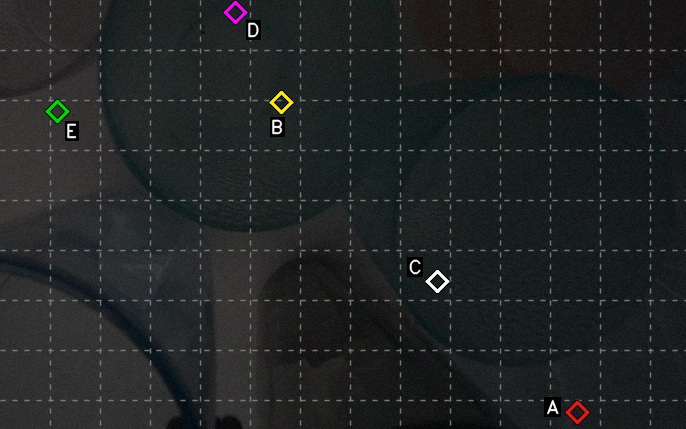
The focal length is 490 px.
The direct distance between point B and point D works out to 2.5 centimeters.
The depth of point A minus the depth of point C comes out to 18.5 centimeters.
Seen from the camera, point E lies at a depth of 20.9 centimeters.
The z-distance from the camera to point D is 11.8 centimeters.
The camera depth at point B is 12.7 centimeters.
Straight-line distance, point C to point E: 18.2 centimeters.
